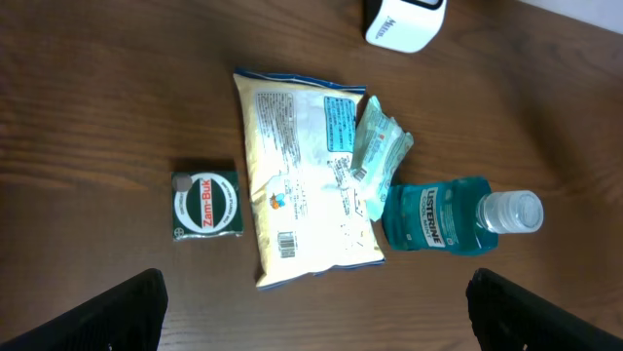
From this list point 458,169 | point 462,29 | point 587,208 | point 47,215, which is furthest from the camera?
point 587,208

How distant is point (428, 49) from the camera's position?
17.84 inches

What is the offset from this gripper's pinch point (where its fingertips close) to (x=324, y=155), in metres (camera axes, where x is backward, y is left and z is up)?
(-0.198, -0.010, 0.053)

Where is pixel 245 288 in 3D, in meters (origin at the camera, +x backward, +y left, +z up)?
(-0.315, 0.069, -0.112)

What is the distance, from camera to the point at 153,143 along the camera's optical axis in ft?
1.01

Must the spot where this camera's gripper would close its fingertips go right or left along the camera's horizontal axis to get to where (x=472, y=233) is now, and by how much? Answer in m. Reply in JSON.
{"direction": "right", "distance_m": 0.137}

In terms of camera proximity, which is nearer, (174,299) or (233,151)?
(174,299)

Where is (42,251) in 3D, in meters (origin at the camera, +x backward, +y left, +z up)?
(-0.263, 0.229, -0.063)

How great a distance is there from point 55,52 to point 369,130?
1.039 feet

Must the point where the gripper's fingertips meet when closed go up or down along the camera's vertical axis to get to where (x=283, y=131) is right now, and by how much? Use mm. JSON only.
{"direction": "up", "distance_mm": 76}

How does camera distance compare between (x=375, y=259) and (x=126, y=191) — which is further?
(x=375, y=259)

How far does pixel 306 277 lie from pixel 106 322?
0.930 ft

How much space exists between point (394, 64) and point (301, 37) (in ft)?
0.44

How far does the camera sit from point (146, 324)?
0.275 ft

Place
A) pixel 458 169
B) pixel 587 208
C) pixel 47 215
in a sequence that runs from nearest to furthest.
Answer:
pixel 47 215 < pixel 458 169 < pixel 587 208

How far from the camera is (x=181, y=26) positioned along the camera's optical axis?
1.100 feet

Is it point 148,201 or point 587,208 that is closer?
point 148,201

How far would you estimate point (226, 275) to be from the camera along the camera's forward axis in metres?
0.31

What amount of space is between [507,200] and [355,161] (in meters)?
0.15

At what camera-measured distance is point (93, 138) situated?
290 mm

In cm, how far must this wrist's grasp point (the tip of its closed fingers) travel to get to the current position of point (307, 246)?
20.9

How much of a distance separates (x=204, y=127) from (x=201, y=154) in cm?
2.9

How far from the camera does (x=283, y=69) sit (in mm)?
368

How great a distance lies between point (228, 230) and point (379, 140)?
0.19 metres

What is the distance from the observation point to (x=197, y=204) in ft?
0.94

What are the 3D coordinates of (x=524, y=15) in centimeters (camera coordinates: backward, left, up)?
(-54.6, -36.6, 28.0)

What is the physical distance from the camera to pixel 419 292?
1.260ft
